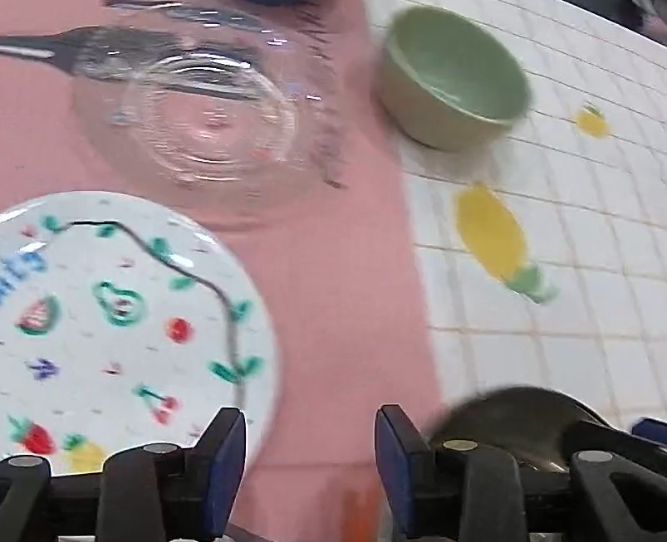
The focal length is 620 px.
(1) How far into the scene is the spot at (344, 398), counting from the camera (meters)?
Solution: It's about 0.275m away.
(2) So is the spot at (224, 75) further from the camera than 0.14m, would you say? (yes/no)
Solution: Yes
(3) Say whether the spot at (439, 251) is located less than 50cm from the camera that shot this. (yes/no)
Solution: Yes
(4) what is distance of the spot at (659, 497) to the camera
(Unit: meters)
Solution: The spot at (659, 497) sits about 0.081m away.
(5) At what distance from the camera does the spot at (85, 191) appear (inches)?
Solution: It's about 10.5in away.
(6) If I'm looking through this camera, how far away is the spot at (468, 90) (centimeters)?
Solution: The depth is 39.3cm.
